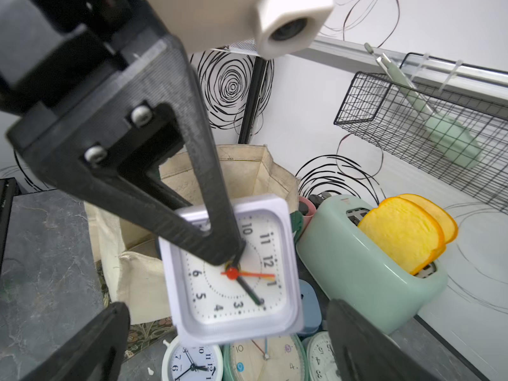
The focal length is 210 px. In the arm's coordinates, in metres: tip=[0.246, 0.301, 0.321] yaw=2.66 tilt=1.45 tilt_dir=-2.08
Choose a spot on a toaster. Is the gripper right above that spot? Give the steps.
Toaster: pixel (368, 263)
Going straight down, the gripper lands at: (227, 316)
Error right in the picture ~ 0.275 m
Error up in the picture ~ 0.190 m
Picture right, in the arm's axes = (cos(yaw), sin(yaw)) = (cos(2.66), sin(2.66)) = (-0.886, 0.463)
Picture up, in the arm's axes = (-sin(yaw), cos(yaw)) = (-0.463, -0.886)
Move = error right * picture right + error up * picture up = 0.275 * (-0.886, 0.463) + 0.190 * (-0.463, -0.886) = (-0.332, -0.041) m
Goal = tip + move = (0.246, 0.301) + (-0.332, -0.041) = (-0.086, 0.260) m
Distance to move = sqrt((-0.332)**2 + (-0.041)**2) = 0.335 m
Lined up (within 0.02 m)? 0.335 >= 0.02, so no
